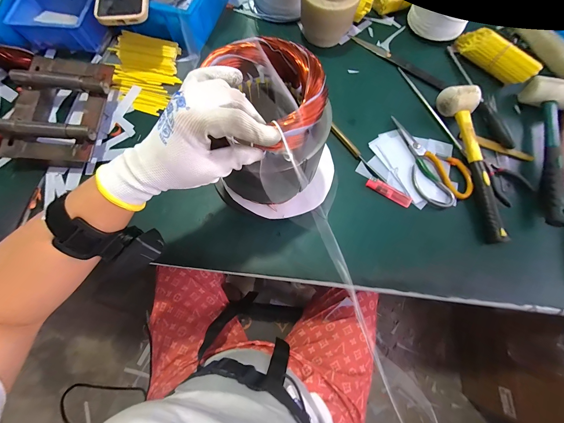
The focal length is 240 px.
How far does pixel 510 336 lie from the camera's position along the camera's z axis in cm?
78.7

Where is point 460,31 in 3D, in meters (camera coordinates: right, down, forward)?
(0.378, -0.380, 0.510)

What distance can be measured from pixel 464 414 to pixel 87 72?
5.318ft

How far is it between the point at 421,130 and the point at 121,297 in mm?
1258

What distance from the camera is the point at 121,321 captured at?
105.8cm

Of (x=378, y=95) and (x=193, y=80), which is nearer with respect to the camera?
(x=193, y=80)

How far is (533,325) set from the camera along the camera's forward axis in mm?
727

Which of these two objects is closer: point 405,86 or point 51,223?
point 51,223

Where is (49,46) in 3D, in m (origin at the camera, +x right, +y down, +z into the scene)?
(-0.458, -0.325, 0.476)

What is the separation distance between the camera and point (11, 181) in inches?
16.25

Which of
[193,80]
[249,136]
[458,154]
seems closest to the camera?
[249,136]

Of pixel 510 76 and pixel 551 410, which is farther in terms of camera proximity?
pixel 551 410

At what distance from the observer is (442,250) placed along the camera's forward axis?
0.385 metres

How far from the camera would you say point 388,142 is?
0.445 metres

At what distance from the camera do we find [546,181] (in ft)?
1.332

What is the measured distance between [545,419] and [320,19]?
122.1 centimetres

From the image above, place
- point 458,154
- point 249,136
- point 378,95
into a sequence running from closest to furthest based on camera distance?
point 249,136 → point 458,154 → point 378,95

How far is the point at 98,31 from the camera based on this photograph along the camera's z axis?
0.470 meters

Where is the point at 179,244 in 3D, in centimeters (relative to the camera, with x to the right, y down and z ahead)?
(-16.4, 5.2, 38.5)

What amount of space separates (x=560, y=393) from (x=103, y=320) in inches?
63.04

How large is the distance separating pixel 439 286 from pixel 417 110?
330mm

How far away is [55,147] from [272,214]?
380 mm

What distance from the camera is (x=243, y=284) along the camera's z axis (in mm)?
1024
